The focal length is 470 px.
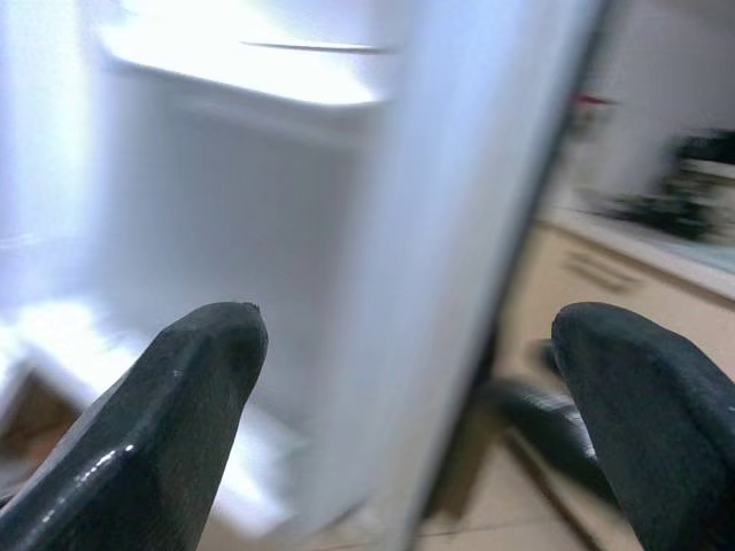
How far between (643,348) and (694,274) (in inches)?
37.54

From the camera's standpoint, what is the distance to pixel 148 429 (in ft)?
0.20

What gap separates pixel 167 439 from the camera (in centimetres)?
6.1

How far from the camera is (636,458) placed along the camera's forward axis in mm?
73

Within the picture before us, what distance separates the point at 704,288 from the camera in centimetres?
84.5

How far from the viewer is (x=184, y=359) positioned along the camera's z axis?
6.6cm

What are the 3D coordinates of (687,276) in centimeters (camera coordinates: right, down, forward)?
(58.4, 0.0, 85.7)

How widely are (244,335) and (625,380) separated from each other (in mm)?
65

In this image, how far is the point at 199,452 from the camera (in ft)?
0.22

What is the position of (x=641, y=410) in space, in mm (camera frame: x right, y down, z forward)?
(43, 21, 73)

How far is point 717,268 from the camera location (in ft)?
2.81

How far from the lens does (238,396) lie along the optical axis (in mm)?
82

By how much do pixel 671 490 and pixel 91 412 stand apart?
0.269 ft

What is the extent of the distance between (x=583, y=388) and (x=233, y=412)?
0.07m

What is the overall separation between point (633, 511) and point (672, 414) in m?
0.02

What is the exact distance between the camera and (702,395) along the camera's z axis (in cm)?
6.3

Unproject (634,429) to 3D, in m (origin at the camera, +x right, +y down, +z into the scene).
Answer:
(0.042, 0.025, 0.074)
